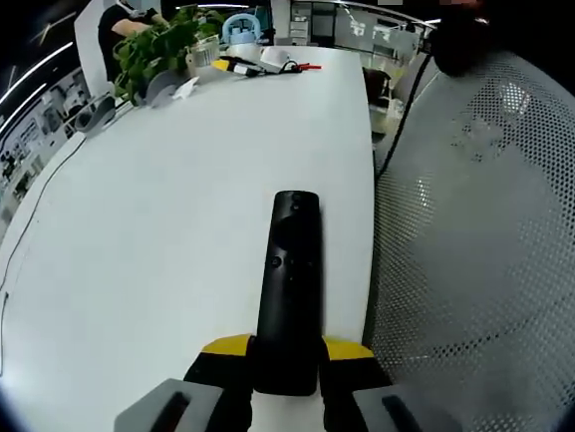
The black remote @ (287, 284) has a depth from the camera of 0.115 m.
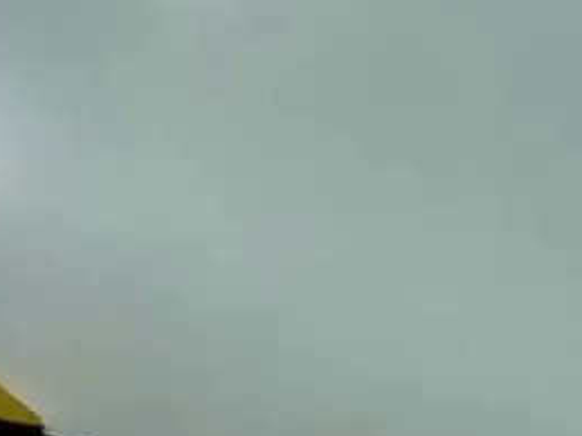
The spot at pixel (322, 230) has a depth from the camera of 0.179 m.
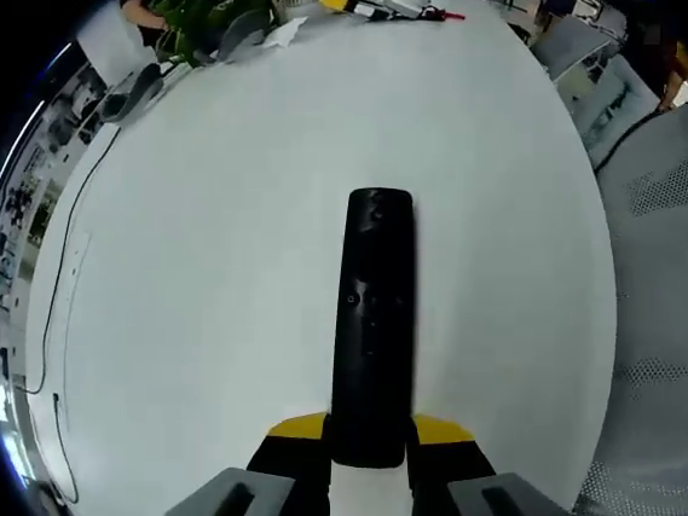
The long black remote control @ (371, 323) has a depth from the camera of 0.113 m.
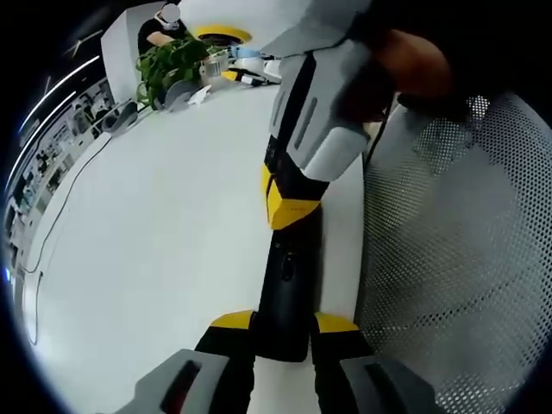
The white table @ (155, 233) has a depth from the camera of 0.163 m.
